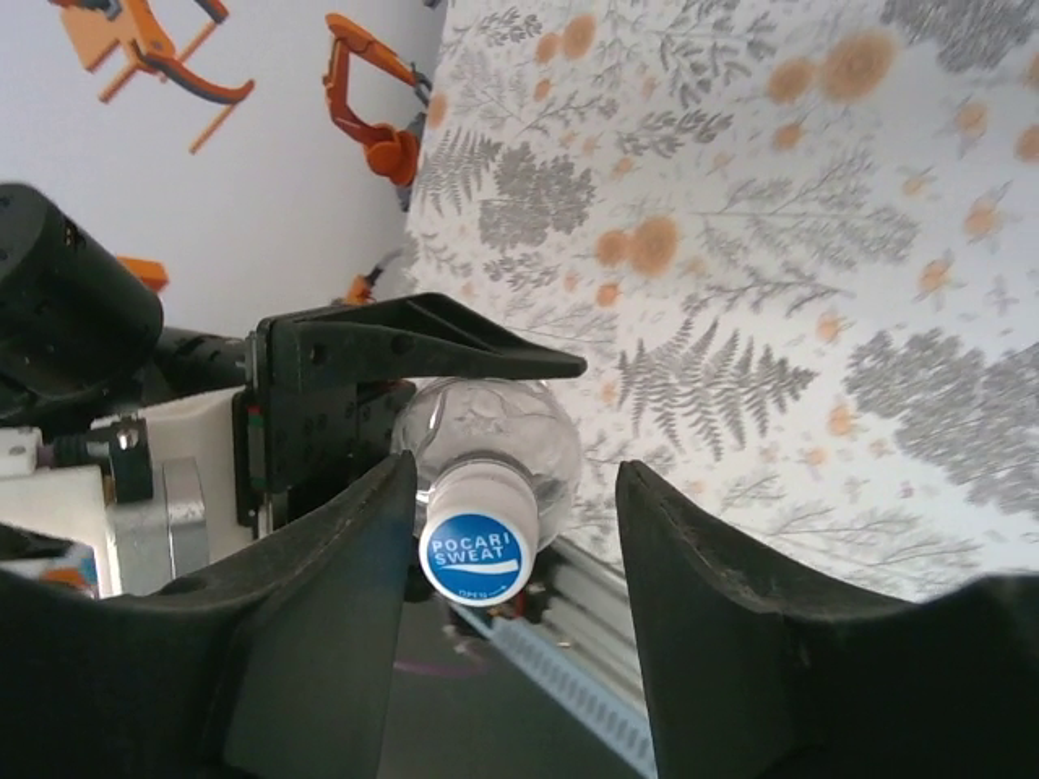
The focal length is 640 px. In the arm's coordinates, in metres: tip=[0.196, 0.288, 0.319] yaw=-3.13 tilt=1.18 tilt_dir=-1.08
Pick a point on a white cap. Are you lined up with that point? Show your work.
White cap: pixel (479, 547)
Where the gripper would land if it went straight down: (934, 455)
Offset right in the picture ~ -0.014 m
Offset up in the picture ~ -0.020 m
Picture right, in the arm's axes = (cos(yaw), sin(yaw)) = (cos(-3.13), sin(-3.13)) = (-1.000, -0.012)
Picture up, in the arm's axes = (-sin(yaw), cos(yaw)) = (0.012, -1.000)
Move = offset right * picture right + offset up * picture up = -0.014 * (-1.000, -0.012) + (-0.020) * (0.012, -1.000) = (0.014, 0.020) m
New position = tip + move = (0.196, 0.288) + (0.014, 0.020) = (0.210, 0.308) m
Length of the move = sqrt(0.014**2 + 0.020**2) = 0.024 m
Lined up (within 0.02 m)? 0.024 >= 0.02, so no
